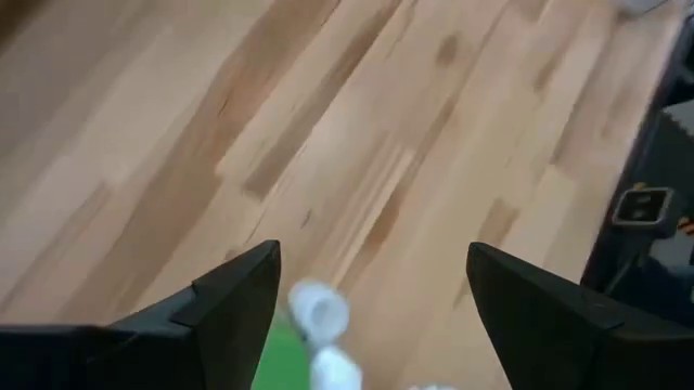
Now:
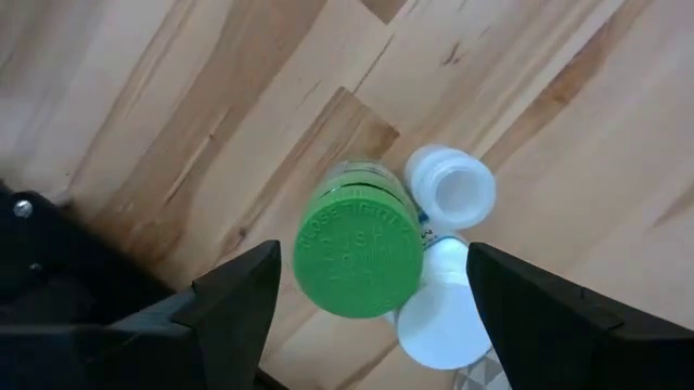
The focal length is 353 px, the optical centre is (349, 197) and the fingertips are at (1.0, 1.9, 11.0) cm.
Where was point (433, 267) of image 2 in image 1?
[317, 372]
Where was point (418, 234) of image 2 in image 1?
[304, 350]
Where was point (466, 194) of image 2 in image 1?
[332, 315]
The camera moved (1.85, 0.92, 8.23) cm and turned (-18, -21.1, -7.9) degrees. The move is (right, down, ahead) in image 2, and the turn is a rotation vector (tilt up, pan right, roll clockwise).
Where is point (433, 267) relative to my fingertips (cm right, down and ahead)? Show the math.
Match in image 1: (317, 372)
Lens distortion: small, but there's too little parallax to triangulate reliably
Depth: about 15.8 cm
Right of the camera = (x - centre x) * depth / focal length = (433 - 349) * 15.8 / 353 = 3.8 cm
Down from the camera = (y - centre y) * depth / focal length = (267 - 197) * 15.8 / 353 = 3.1 cm
Offset = (right, down, depth) - fingertips = (3.8, 3.1, 15.8) - (1.0, 1.9, 11.0) = (2.8, 1.2, 4.8) cm
Between the fingers? no
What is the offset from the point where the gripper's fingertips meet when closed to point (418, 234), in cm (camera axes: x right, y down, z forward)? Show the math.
Match in image 1: (304, 350)
Lens distortion: small
Without the rotation = (304, 350) rotated by (18, 21.1, 7.9) degrees = (423, 233)
Disparity in x = 423 - 418 = 5 px, too small to triangulate
Depth: about 12.5 cm
Right of the camera = (x - centre x) * depth / focal length = (418 - 349) * 12.5 / 353 = 2.4 cm
Down from the camera = (y - centre y) * depth / focal length = (234 - 197) * 12.5 / 353 = 1.3 cm
Offset = (right, down, depth) - fingertips = (2.4, 1.3, 12.5) - (1.0, 1.9, 11.0) = (1.4, -0.6, 1.5) cm
Between the fingers? no
